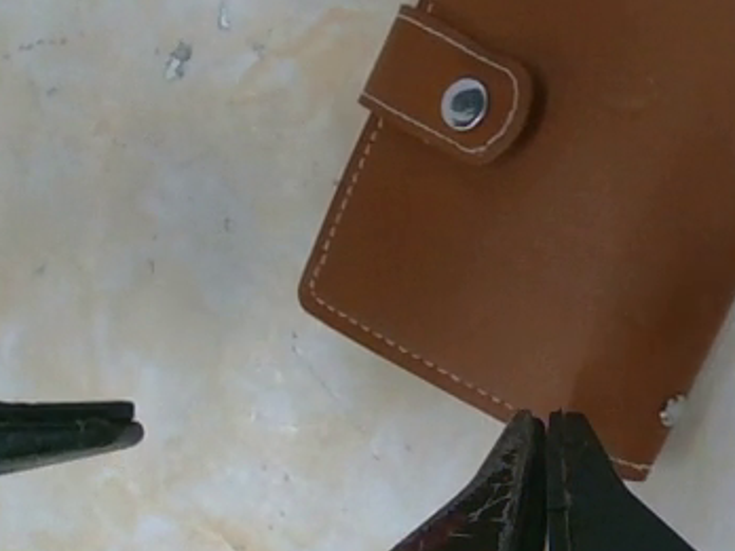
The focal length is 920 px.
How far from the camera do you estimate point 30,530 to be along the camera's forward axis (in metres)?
0.243

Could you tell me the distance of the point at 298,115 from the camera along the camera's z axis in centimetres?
21.0

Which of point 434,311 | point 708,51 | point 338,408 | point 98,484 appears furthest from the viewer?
point 98,484

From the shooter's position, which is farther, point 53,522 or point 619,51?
point 53,522

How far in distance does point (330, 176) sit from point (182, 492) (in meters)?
0.082

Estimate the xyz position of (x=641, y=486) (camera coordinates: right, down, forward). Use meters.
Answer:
(0.055, 0.043, 0.177)

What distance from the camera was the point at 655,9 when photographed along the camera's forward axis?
158 mm

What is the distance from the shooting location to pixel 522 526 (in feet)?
0.307

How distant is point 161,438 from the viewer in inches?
8.92

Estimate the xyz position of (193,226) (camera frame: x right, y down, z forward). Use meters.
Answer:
(-0.038, -0.011, 0.222)

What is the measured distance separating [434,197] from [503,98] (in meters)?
0.024

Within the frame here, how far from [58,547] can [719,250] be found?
17.4 cm

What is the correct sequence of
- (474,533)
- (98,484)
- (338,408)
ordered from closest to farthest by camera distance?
(474,533) → (338,408) → (98,484)

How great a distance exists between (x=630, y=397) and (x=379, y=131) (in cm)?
7.0

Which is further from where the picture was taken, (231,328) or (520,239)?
(231,328)

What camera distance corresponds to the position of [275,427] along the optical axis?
213mm

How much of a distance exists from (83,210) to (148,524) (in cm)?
7.6

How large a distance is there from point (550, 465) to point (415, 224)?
0.238 ft

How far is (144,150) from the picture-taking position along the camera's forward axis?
22.8 centimetres

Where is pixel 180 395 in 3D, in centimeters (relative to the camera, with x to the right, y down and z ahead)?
(-4.1, 2.8, 22.4)

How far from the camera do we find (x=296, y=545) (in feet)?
0.694

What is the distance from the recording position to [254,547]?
0.709 feet

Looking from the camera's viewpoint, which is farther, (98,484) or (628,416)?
(98,484)
